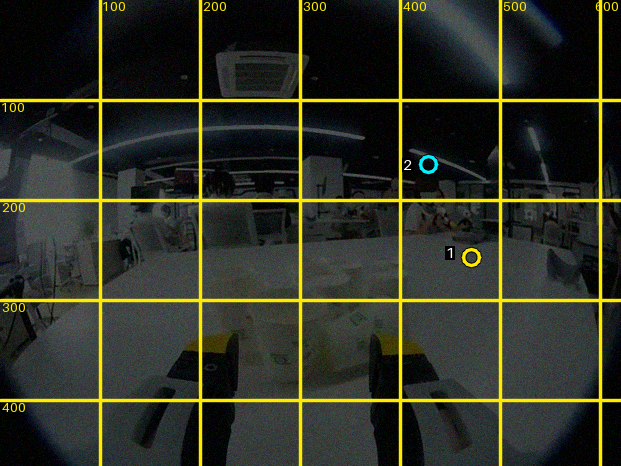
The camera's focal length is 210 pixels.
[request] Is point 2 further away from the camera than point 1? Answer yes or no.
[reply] yes
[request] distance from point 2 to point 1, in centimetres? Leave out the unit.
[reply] 569.2
